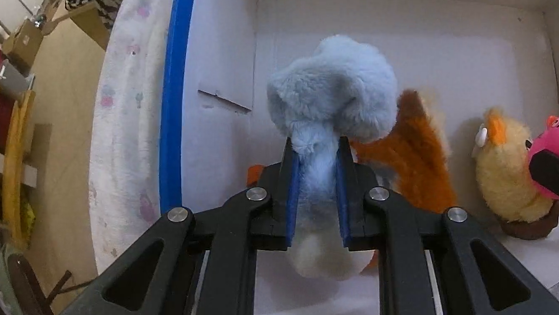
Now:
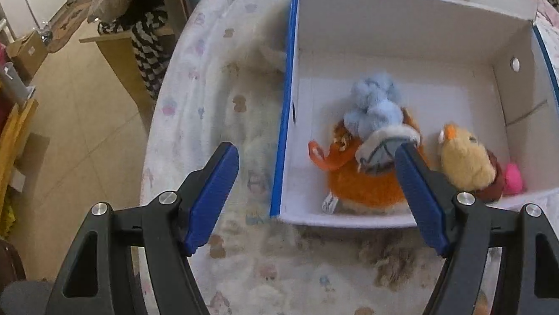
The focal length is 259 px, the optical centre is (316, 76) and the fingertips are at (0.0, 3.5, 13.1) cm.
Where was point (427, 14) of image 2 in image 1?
out of view
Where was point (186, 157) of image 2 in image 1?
[120, 168]
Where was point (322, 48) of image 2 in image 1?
out of view
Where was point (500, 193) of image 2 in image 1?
[552, 230]
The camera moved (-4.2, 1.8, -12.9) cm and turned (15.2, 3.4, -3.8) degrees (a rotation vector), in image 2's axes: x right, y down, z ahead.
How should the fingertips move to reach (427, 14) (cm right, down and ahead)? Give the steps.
In image 1: out of view, so can't triangulate
Depth by eye ≈ 28.5 cm
Right of the camera ≈ 13.2 cm
Down from the camera ≈ -7.4 cm
From the fingertips = (right, down, depth) − fingertips = (13.2, -7.4, 28.5) − (0.0, 3.5, 13.1) = (13.2, -10.9, 15.4) cm
Between the fingers? no
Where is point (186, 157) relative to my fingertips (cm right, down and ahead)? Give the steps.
In image 1: (120, 168)
Lens distortion: too large to triangulate
Depth by eye ≈ 26.7 cm
Right of the camera ≈ -15.3 cm
Down from the camera ≈ 9.5 cm
From the fingertips = (right, down, depth) − fingertips = (-15.3, 9.5, 26.7) − (0.0, 3.5, 13.1) = (-15.3, 6.0, 13.6) cm
Between the fingers? no
